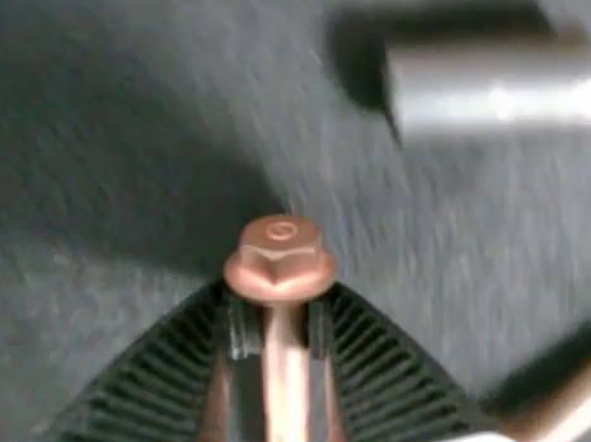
**Question:** Are the camera and the bolt at (280, 261) separated by more than 20 centimetres?
**Answer:** no

**Question:** What's the depth of the surface at (520, 74) in this frame? Measure in centimetres. Roughly is fine. Leave out the unit.
**Answer:** 9

**Question:** Could you check if the surface at (268, 196) is closer to the camera than 6 centimetres?
**Answer:** no

**Question:** Now find how far the surface at (523, 12) is from the surface at (36, 60). Measure in centimetres. Roughly is fine. Leave out the unit.
**Answer:** 9

